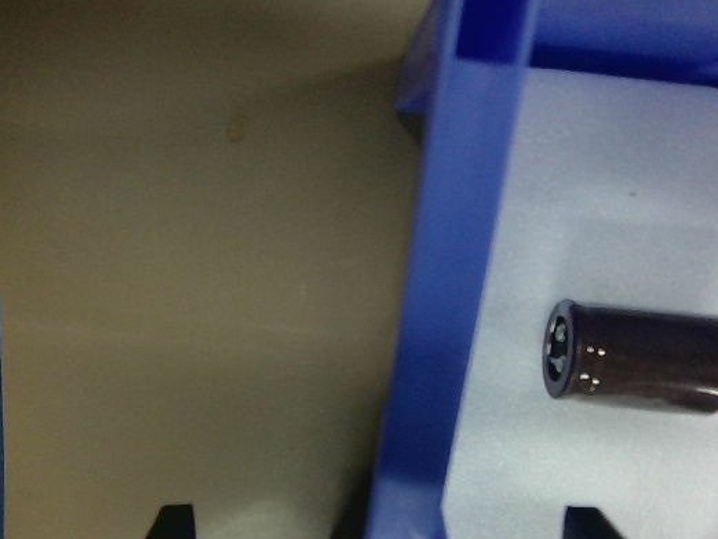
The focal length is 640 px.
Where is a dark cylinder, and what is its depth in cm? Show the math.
Position in the image: (647, 360)
Edges: (636, 405), (647, 312)
Span in pixels = sqrt((647 - 636)^2 + (405 - 312)^2) = 94 px
True span: about 2.7 cm
Distance from the camera = focal length * true span / span in pixels = 640 * 2.7 / 94 = 18.4 cm
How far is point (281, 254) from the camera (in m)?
0.214
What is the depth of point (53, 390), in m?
0.232
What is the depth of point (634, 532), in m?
0.228
